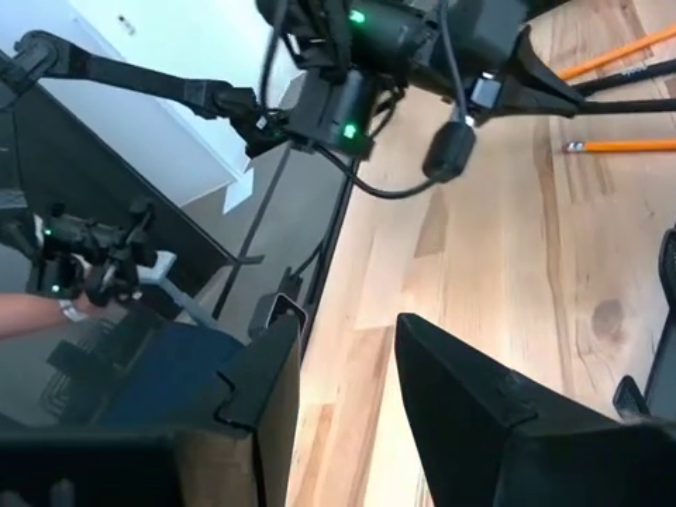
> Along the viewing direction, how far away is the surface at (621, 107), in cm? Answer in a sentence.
The surface at (621, 107) sits 38.9 cm from the camera.
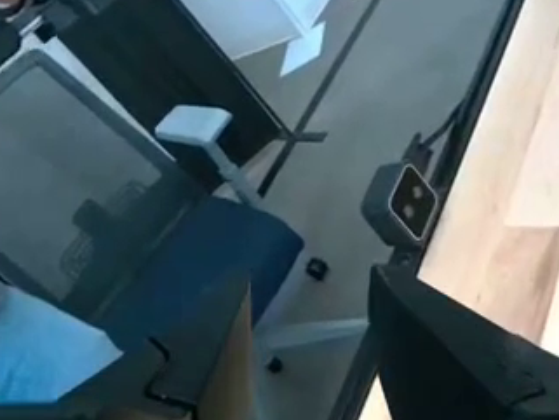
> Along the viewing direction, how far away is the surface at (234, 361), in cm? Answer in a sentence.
The surface at (234, 361) sits 7.7 cm from the camera.
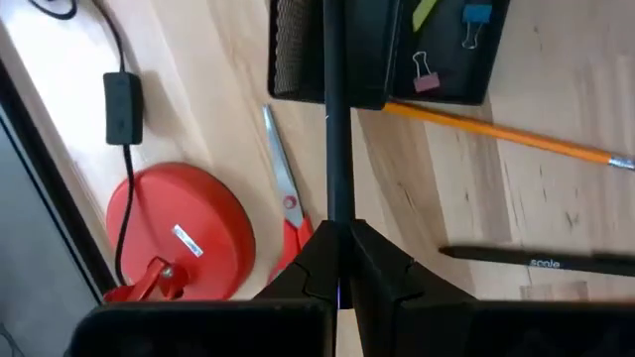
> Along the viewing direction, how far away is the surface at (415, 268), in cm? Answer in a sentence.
The surface at (415, 268) sits 7.1 cm from the camera.
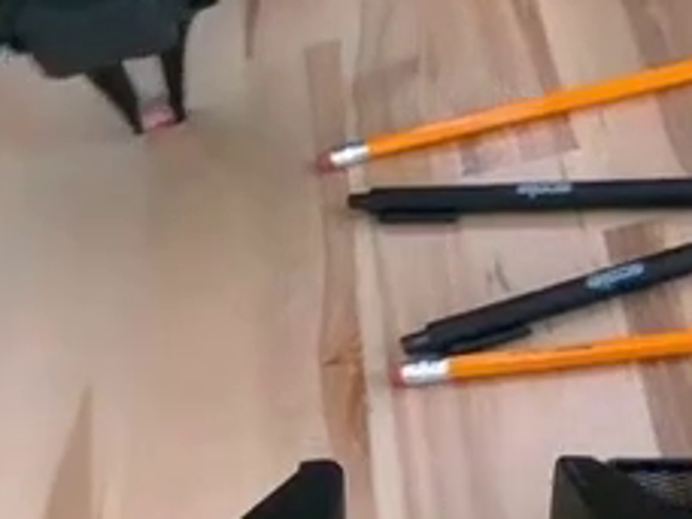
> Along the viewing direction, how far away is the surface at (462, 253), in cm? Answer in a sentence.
The surface at (462, 253) sits 35.3 cm from the camera.
